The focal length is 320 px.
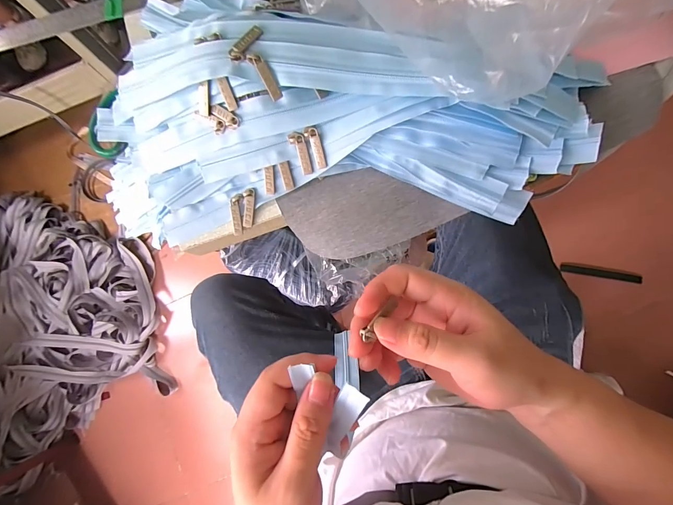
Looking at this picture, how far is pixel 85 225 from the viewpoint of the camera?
110.6cm

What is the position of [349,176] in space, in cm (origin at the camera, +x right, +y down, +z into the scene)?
(1.2, -7.5, 32.0)

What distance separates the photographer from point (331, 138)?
0.966 ft

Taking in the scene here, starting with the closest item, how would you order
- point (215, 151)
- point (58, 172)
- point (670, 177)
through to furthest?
point (215, 151) < point (670, 177) < point (58, 172)

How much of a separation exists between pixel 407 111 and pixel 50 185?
1.70 metres

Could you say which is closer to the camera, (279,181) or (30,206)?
(279,181)

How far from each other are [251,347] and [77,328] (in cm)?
90.1

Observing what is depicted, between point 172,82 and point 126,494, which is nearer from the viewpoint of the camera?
point 172,82

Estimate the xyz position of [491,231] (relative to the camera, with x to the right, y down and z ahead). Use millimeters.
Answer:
(229, -31, 481)

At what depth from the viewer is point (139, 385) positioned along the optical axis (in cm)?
101.6

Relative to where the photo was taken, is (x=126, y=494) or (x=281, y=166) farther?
(x=126, y=494)

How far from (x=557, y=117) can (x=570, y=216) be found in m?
1.14

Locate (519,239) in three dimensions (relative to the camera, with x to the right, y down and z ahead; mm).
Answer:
(263, -19, 468)

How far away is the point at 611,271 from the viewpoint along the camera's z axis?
95.5 centimetres

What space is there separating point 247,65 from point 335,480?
44.3 centimetres

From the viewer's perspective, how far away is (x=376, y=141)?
11.56 inches

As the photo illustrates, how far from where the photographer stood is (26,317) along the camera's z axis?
103.7 centimetres

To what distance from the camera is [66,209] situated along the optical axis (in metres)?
1.16

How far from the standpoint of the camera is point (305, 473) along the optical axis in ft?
0.62

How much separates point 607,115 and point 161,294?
3.943 feet

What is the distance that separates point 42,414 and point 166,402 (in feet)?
1.25

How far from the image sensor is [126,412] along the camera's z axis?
1.01 metres

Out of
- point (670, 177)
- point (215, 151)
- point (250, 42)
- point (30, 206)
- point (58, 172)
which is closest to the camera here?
point (250, 42)
